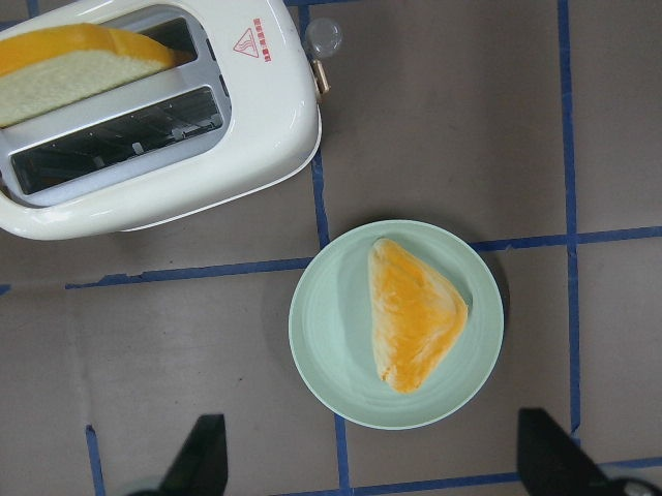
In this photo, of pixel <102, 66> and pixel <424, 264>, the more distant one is pixel <424, 264>.
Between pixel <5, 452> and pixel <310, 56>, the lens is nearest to pixel <310, 56>.
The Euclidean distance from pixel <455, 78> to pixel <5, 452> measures 56.7 cm.
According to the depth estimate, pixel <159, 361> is 46.3 cm from the camera.
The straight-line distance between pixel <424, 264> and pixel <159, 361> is 27.1 cm.
